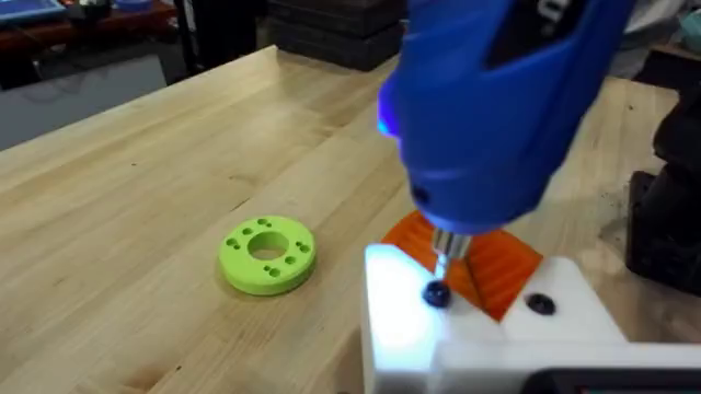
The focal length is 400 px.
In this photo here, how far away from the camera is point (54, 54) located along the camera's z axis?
1.28 metres

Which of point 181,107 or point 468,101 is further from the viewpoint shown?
point 181,107

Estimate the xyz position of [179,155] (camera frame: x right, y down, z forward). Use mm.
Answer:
(-218, -58, 516)

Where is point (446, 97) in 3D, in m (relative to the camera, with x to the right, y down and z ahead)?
(0.027, -0.028, 0.107)

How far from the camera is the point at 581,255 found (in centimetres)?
41.0

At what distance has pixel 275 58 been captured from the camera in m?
0.81

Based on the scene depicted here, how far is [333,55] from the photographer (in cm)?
78.5

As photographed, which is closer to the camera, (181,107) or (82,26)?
(181,107)

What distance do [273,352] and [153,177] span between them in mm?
282

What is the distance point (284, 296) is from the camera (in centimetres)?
35.2

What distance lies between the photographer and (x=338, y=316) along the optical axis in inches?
13.36

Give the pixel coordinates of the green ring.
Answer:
(268, 254)

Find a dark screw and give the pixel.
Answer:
(435,294)

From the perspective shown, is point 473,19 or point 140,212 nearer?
point 473,19

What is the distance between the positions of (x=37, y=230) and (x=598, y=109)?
82.4 cm

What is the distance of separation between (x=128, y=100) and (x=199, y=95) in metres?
1.03

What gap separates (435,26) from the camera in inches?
4.17

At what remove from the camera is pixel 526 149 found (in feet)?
0.36

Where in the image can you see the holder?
(460, 327)

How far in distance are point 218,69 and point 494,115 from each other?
0.74 metres
